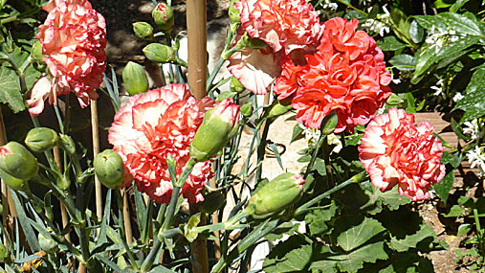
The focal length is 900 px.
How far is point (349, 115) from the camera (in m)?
0.562
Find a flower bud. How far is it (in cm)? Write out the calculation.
Location: (214, 130)
Endpoints: (195, 159), (232, 102)
Span in the image = √((232 - 195)² + (159 - 102)²) = 68 px
Real span ≈ 3.7 cm
Distance = focal length · real span / span in the image = 900 · 3.7 / 68 = 49.0 cm
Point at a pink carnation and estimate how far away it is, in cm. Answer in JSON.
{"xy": [70, 52], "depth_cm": 52.8}
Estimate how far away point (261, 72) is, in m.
0.548
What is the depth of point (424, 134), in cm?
58.6
